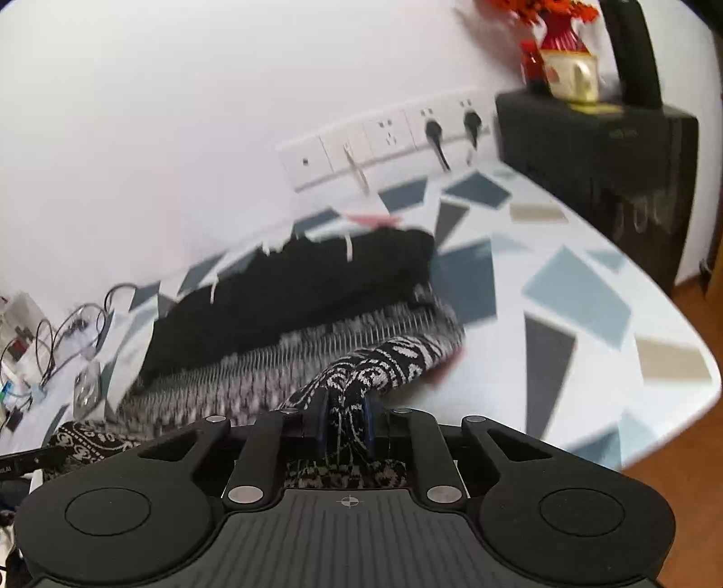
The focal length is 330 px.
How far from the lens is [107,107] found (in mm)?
469

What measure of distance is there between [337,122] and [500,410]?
1.836 feet

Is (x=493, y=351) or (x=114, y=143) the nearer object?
(x=493, y=351)

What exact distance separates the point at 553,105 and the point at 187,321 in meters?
0.67

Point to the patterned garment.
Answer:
(389,358)

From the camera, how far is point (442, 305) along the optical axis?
35.5 centimetres

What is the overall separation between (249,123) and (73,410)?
652 millimetres

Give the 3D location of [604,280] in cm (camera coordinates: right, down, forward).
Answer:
(29.2, -3.9, 29.7)

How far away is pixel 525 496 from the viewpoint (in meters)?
0.05

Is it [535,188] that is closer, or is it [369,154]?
[535,188]

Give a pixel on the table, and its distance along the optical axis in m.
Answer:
(565,317), 0.290 m

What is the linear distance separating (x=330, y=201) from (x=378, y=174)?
114 millimetres

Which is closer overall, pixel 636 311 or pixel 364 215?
pixel 636 311

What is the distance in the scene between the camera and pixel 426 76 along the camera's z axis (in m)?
0.51

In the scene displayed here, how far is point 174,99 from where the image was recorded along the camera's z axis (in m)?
0.50

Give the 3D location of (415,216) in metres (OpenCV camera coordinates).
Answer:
(0.114, -0.160, 0.526)

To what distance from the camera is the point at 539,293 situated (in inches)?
12.76

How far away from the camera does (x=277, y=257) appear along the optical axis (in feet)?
1.80

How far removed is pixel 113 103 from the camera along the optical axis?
1.536 feet
